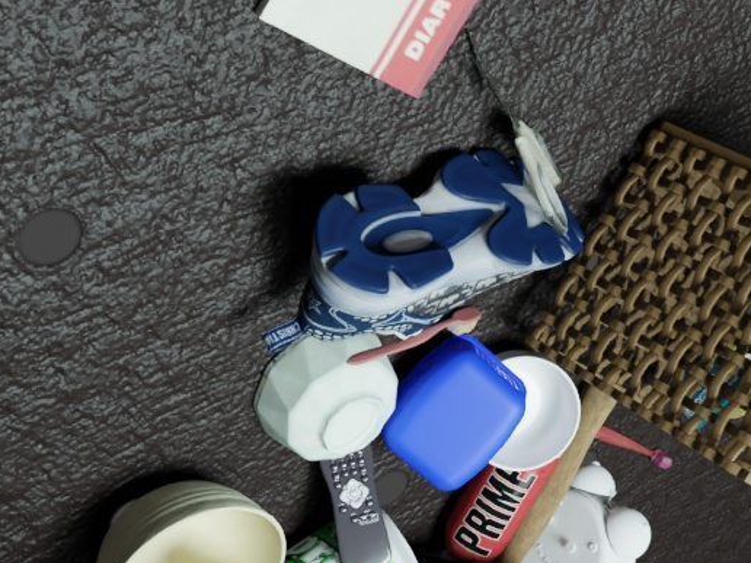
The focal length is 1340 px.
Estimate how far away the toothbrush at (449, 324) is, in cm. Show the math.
Opposite edges: (347, 359), (481, 314)
Physical size across the view ~ 11.0 cm
Size in the image = sqrt((481 - 347)**2 + (359 - 314)**2) = 141 px
Depth = focal length * physical size / size in the image = 1340 * 11.0 / 141 = 104.5 cm
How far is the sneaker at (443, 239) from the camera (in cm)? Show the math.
Opposite edges: (267, 336), (583, 233)
Physical size across the view ~ 24.9 cm
Size in the image = sqrt((583 - 267)**2 + (336 - 233)**2) = 332 px
Depth = focal length * physical size / size in the image = 1340 * 24.9 / 332 = 100.5 cm
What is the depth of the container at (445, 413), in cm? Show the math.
Opposite edges: (498, 357), (406, 464)
Physical size across the view ~ 11.7 cm
Size in the image = sqrt((498 - 406)**2 + (464 - 357)**2) = 141 px
Depth = focal length * physical size / size in the image = 1340 * 11.7 / 141 = 111.2 cm
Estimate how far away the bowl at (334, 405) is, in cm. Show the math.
Opposite edges: (253, 398), (396, 397)
Physical size across the view ~ 11.2 cm
Size in the image = sqrt((396 - 253)**2 + (398 - 397)**2) = 143 px
Depth = focal length * physical size / size in the image = 1340 * 11.2 / 143 = 105.0 cm
